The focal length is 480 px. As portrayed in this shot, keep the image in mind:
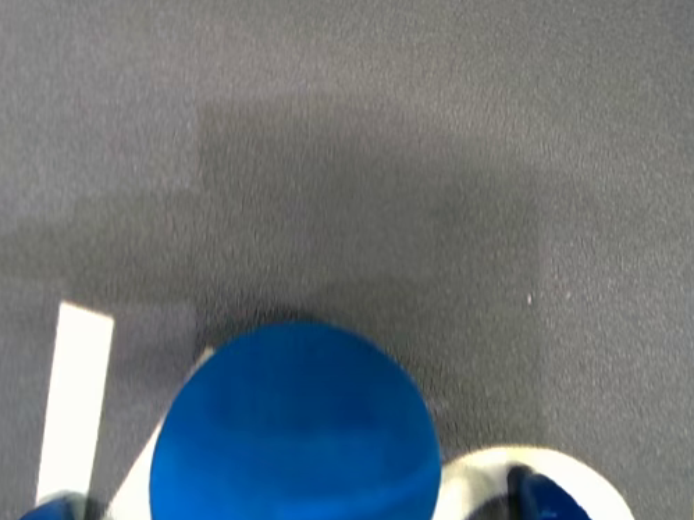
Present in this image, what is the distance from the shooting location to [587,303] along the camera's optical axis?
0.111 m

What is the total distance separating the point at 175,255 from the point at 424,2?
3.34 inches

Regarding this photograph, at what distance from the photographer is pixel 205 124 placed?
11.3 cm

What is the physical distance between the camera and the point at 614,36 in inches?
4.62

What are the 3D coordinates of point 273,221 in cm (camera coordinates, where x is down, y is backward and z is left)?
(-0.9, -11.1, 1.7)

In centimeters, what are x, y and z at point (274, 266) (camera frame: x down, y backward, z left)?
(0.1, -11.0, 1.6)

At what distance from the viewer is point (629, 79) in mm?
117

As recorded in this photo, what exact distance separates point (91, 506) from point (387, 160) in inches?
3.87

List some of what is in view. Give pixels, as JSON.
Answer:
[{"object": "blue ball", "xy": [294, 451]}]

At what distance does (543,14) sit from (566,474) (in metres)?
0.110

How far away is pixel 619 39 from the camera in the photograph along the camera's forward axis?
0.385 feet

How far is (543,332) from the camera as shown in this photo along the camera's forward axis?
11.0cm

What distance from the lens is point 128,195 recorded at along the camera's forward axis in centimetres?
11.1

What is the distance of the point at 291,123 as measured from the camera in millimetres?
114

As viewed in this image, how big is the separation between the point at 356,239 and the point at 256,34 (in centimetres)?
5.5
